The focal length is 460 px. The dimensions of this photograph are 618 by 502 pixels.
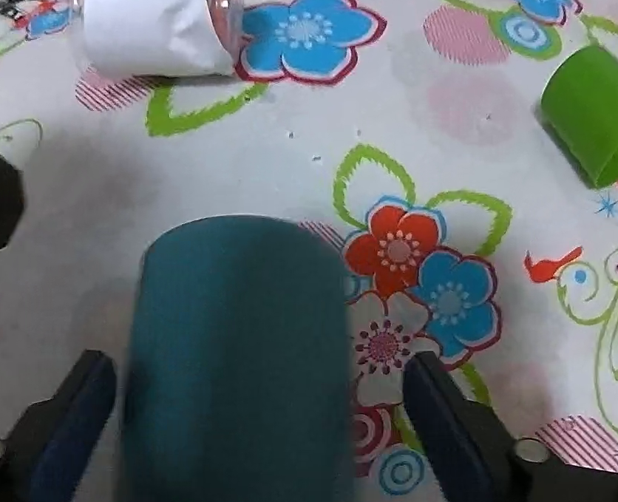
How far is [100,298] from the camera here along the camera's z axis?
0.17 meters

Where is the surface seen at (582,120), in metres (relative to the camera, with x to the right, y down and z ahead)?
(0.123, -0.056, 0.170)

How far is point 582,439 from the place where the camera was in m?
0.14

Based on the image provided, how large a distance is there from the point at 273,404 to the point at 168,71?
0.17 m

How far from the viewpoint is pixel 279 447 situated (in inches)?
3.73

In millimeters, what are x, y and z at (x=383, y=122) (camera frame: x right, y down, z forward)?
(36, -60, 208)

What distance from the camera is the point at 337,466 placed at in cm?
10.2

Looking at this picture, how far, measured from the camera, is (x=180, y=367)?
102 mm

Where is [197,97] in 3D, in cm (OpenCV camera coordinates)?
(-5.6, -7.9, 22.0)

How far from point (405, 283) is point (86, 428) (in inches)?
4.87

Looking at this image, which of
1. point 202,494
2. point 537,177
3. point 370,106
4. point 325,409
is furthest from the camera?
point 370,106

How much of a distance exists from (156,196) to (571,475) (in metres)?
0.18

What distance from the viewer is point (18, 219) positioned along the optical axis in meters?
0.07

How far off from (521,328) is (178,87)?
201 mm

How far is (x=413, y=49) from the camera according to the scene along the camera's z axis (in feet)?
0.76

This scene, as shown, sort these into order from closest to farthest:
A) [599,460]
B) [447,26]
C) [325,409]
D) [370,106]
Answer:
[325,409]
[599,460]
[370,106]
[447,26]

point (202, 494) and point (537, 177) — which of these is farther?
point (537, 177)

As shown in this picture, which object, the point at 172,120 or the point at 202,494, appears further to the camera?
the point at 172,120

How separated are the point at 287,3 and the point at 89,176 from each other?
0.530ft

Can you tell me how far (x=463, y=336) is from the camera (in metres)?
0.16

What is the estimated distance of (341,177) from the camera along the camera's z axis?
194 mm

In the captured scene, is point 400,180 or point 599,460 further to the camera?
point 400,180

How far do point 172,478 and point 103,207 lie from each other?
141mm
